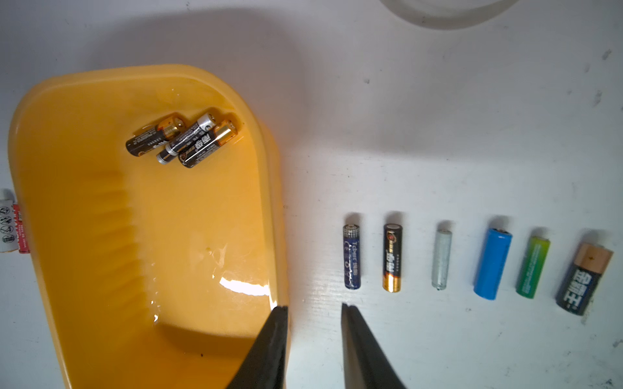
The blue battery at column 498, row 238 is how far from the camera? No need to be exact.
16 centimetres
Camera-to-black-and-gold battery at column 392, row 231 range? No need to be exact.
16 centimetres
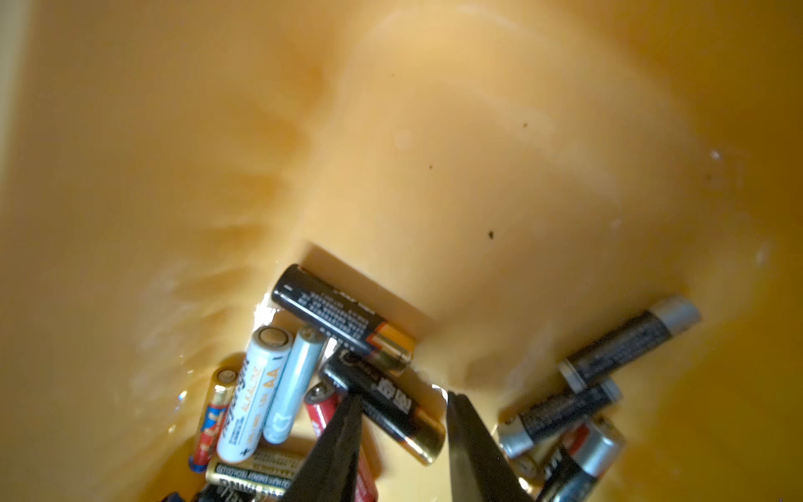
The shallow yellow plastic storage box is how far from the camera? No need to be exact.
9 centimetres
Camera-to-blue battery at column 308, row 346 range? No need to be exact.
10 centimetres
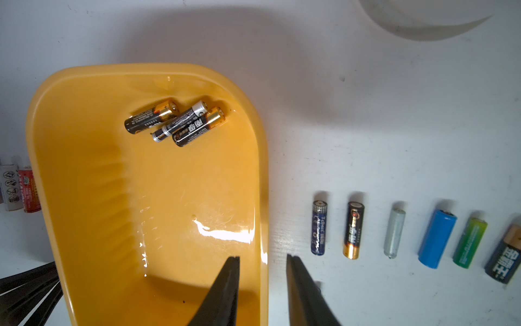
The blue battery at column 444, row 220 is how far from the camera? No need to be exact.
16 centimetres
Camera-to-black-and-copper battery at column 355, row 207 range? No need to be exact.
16 centimetres
